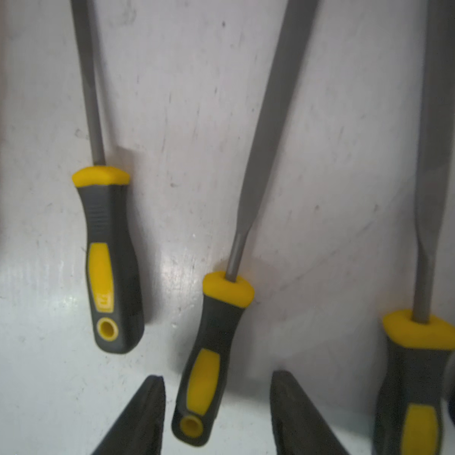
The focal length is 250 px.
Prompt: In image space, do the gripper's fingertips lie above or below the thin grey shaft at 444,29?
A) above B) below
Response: B

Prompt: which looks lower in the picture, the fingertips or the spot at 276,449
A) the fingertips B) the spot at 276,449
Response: B

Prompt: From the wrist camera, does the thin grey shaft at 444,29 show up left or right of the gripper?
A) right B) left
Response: A

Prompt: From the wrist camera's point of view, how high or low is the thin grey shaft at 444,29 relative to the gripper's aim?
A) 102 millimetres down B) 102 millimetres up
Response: B

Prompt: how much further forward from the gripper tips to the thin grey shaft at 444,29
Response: 14 millimetres

